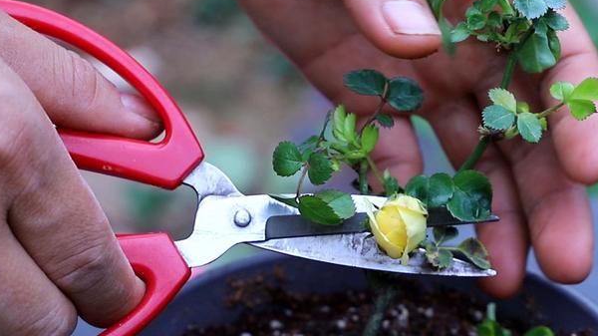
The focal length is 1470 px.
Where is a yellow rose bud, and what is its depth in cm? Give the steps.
Location: (399, 225)
Edge pixels: (392, 256), (406, 194)
Size in pixels = √((406 − 392)² + (256 − 194)²) = 64 px
Actual size ≈ 1.7 cm
Depth = focal length × actual size ÷ size in pixels = 1470 × 1.7 ÷ 64 = 39.0 cm
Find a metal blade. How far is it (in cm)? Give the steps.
Location: (319, 247)
Edge pixels: (196, 220), (492, 271)
Size in pixels = √((492 − 196)² + (271 − 220)²) = 300 px
Actual size ≈ 8.4 cm
Depth = focal length × actual size ÷ size in pixels = 1470 × 8.4 ÷ 300 = 41.2 cm
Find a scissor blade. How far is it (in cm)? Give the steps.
Location: (362, 254)
Edge pixels: (248, 242), (493, 274)
Size in pixels = √((493 − 248)² + (274 − 242)²) = 247 px
Actual size ≈ 6.9 cm
Depth = focal length × actual size ÷ size in pixels = 1470 × 6.9 ÷ 247 = 41.1 cm
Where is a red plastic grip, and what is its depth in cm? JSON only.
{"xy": [112, 148], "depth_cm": 40.3}
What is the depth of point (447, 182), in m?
0.397
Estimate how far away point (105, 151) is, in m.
0.402
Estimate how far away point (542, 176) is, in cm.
45.5
